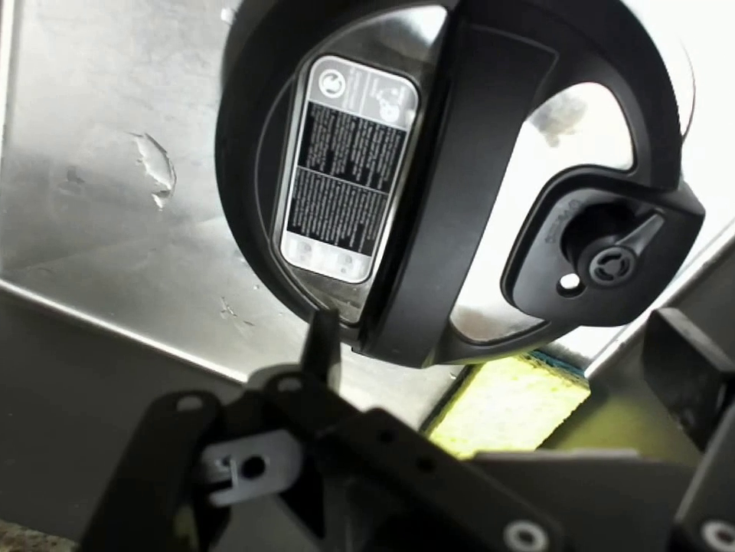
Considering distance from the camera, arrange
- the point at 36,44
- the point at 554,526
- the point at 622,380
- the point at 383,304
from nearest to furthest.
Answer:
1. the point at 554,526
2. the point at 383,304
3. the point at 36,44
4. the point at 622,380

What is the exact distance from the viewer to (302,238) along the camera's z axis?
284 millimetres

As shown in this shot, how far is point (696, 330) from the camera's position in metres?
0.139

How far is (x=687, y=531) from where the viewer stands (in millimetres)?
70

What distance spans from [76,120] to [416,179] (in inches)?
7.71

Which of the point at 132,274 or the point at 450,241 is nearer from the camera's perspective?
the point at 450,241

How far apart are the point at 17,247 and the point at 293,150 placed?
0.706 feet

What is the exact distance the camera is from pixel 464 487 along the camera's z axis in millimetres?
78

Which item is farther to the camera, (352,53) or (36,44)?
(36,44)

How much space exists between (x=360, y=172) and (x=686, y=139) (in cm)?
16.9

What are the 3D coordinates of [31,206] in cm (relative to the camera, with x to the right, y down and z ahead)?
(-19.9, -4.1, 34.2)

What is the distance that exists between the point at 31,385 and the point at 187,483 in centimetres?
30.5

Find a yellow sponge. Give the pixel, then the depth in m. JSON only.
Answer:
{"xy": [513, 402], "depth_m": 0.367}

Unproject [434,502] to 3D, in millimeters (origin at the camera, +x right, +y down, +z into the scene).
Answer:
(9, 31, 76)

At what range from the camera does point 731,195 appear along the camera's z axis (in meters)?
0.295

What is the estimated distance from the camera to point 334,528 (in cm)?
10.1

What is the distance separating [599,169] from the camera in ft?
0.801

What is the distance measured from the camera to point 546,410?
365 mm
